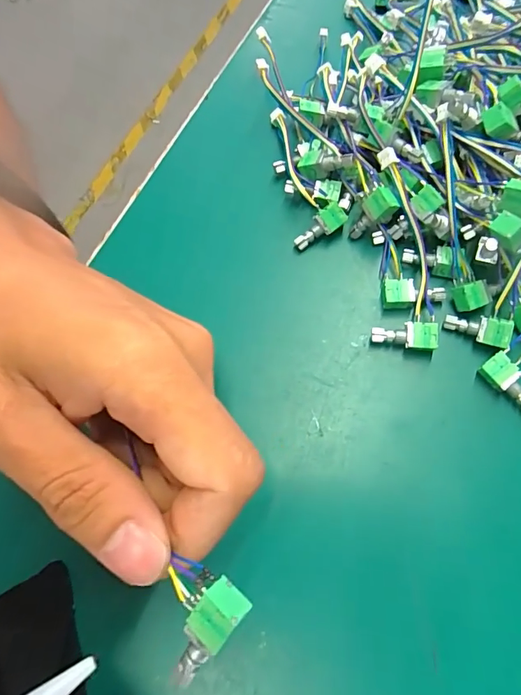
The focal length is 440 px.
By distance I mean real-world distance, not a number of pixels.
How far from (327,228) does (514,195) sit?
84 millimetres

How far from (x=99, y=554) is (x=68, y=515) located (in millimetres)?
14

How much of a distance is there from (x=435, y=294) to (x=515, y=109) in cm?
9.1

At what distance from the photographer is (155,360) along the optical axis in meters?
0.13

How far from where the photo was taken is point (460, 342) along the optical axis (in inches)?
7.77

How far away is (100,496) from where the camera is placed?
0.13 meters

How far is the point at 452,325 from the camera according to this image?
0.19 meters

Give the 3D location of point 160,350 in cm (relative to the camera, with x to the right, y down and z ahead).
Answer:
(-2.7, 0.0, 12.8)

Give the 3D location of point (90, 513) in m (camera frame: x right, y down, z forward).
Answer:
(-0.045, 0.044, 0.130)

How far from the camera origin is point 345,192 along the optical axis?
0.22m

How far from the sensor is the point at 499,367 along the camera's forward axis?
17.9 centimetres

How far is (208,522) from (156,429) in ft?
0.10

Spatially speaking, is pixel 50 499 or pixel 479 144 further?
pixel 479 144

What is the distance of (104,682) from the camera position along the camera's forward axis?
17.3cm

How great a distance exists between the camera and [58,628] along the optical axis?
0.582ft

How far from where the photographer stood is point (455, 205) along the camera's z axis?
193 mm

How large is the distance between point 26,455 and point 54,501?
0.049 feet

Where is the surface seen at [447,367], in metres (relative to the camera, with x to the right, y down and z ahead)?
(0.086, 0.008, 0.195)
